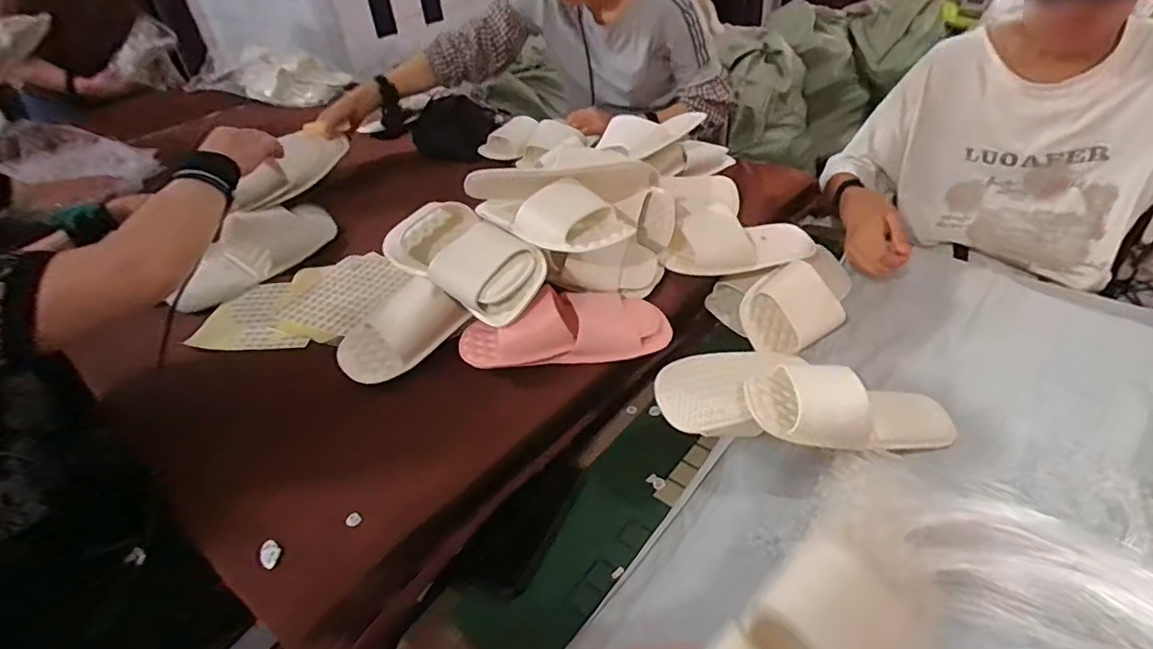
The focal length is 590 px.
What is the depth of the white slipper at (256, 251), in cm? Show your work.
Edges: (176, 307), (338, 226)
Actual span across the line of sight: about 26.9 cm
Span in pixels = sqrt((338 - 176)^2 + (307 - 226)^2) = 181 px
Distance = focal length * actual span / span in pixels = 590 * 26.9 / 181 = 87.7 cm
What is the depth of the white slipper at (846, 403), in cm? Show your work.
Edges: (744, 403), (947, 412)
Actual span across the line of sight: about 23.1 cm
Span in pixels = sqrt((947 - 744)^2 + (412 - 403)^2) = 203 px
Distance = focal length * actual span / span in pixels = 590 * 23.1 / 203 = 67.1 cm
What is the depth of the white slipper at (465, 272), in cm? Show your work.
Edges: (406, 217), (532, 299)
Actual span across the line of sight: about 17.7 cm
Span in pixels = sqrt((532 - 406)^2 + (299 - 217)^2) = 150 px
Distance = focal length * actual span / span in pixels = 590 * 17.7 / 150 = 69.6 cm
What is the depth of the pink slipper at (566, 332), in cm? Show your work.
Edges: (458, 341), (672, 329)
Actual span across the line of sight: about 24.6 cm
Span in pixels = sqrt((672 - 458)^2 + (341 - 329)^2) = 214 px
Distance = focal length * actual span / span in pixels = 590 * 24.6 / 214 = 67.8 cm
